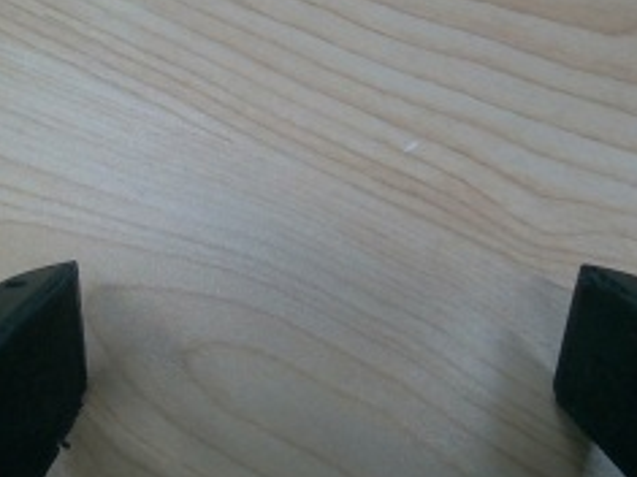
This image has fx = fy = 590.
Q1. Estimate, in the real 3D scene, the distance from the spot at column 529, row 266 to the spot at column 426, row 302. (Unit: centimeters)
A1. 2.2 centimeters

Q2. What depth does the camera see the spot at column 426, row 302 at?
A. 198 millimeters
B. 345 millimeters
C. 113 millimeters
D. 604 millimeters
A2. C

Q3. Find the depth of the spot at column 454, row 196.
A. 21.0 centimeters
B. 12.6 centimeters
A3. B

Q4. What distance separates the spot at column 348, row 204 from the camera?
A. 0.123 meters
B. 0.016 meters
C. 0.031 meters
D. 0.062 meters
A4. A

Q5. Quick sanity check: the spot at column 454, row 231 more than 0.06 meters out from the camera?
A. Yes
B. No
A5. A

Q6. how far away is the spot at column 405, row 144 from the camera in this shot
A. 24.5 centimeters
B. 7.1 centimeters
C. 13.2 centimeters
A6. C

